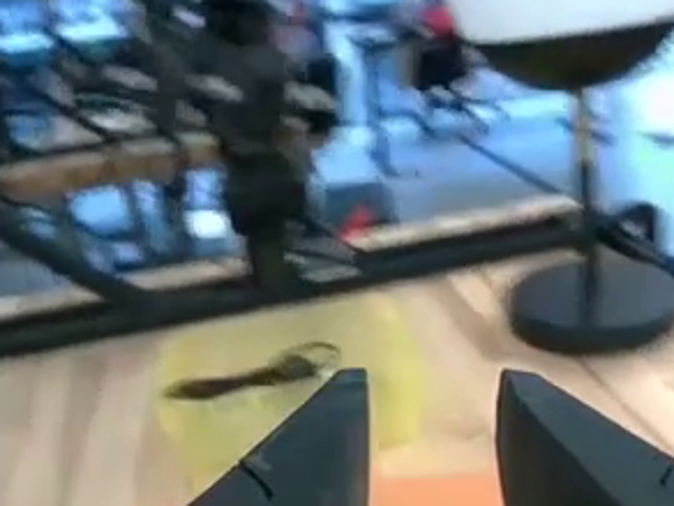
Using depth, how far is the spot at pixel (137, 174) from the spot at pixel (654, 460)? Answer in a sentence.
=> The distance of the spot at pixel (137, 174) from the spot at pixel (654, 460) is about 171.8 centimetres.
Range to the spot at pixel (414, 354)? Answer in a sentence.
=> The range from the camera to the spot at pixel (414, 354) is 55.4 centimetres.
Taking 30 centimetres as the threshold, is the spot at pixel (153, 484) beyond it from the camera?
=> Yes.
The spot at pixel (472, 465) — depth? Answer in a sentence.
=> The camera depth at the spot at pixel (472, 465) is 49.5 centimetres.
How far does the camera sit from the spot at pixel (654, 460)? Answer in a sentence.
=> The camera sees the spot at pixel (654, 460) at a depth of 7.4 centimetres.
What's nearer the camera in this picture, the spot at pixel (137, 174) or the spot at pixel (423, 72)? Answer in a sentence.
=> In this photo, of the spot at pixel (137, 174) and the spot at pixel (423, 72), the one closer to the camera is the spot at pixel (137, 174).
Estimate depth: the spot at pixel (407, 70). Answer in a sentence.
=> The estimated depth of the spot at pixel (407, 70) from the camera is 454.7 centimetres.
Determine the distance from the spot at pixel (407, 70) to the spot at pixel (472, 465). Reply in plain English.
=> Straight-line distance, the spot at pixel (407, 70) to the spot at pixel (472, 465): 424.9 centimetres.
